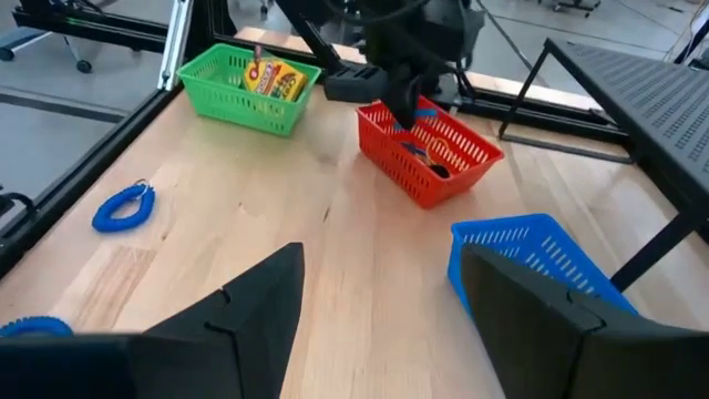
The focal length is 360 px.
the basket near (439, 155) camera distance: 48 centimetres
farther target (the spot at pixel (386, 157), the spot at pixel (277, 371)): The spot at pixel (386, 157)
estimated 3D distance, the spot at pixel (571, 226) to the basket near (439, 155): 18 centimetres
closest to lens, the spot at pixel (372, 32) or the spot at pixel (571, 226): The spot at pixel (372, 32)
depth to the spot at pixel (415, 69): 36 centimetres
lens-to-spot at pixel (366, 320) distance: 29 centimetres
the spot at pixel (57, 120) depth: 168 centimetres
